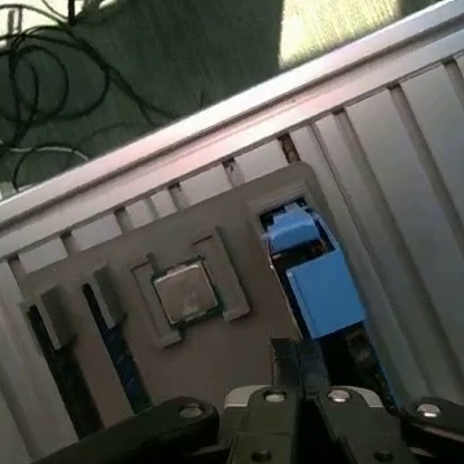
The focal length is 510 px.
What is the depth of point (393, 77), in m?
0.337
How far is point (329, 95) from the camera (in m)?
0.339
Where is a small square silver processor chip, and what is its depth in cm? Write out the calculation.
Position in the image: (185, 293)
Edge pixels: (176, 269), (196, 318)
Size in pixels = √((196 - 176)² + (318 - 269)²) = 53 px
Real size ≈ 3.3 cm
Distance from the camera = focal length × real size / size in pixels = 510 × 3.3 / 53 = 31.8 cm
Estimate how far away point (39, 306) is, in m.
0.312
